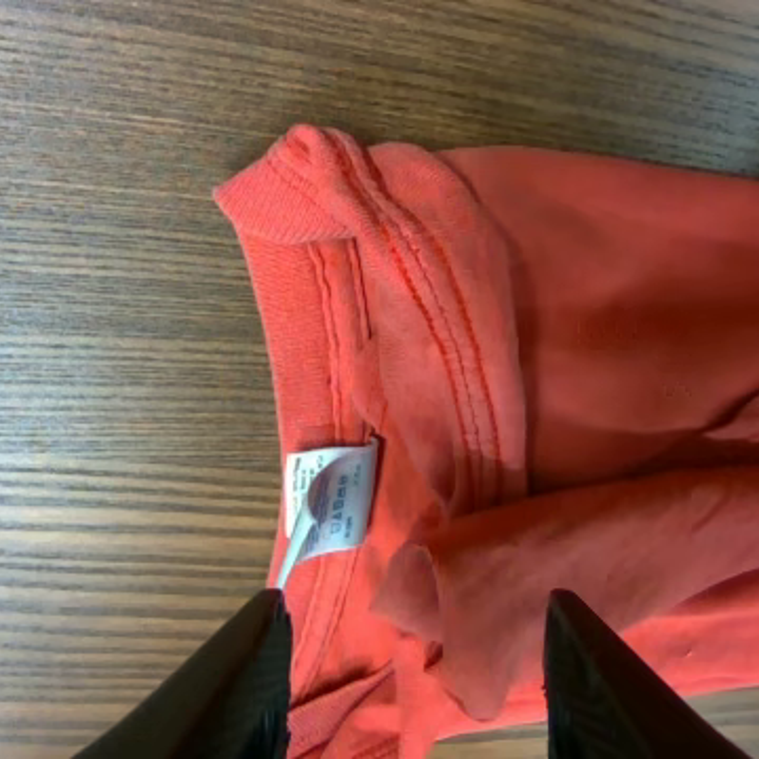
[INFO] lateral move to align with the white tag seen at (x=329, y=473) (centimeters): left 2
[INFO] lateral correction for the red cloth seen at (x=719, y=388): right
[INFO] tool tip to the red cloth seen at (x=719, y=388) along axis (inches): 4
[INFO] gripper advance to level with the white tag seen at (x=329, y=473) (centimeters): 7
